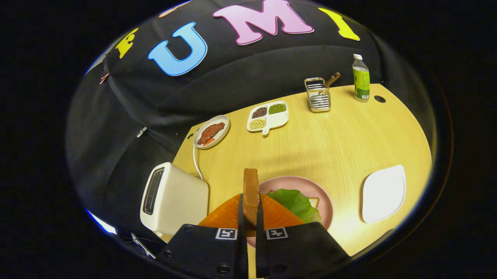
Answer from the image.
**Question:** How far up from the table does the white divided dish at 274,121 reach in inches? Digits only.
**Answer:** 0.8

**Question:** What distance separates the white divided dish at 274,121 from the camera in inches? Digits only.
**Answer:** 16.7

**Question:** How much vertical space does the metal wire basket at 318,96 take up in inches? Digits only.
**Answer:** 4.2

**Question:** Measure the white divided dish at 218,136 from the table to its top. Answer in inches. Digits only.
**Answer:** 1.1

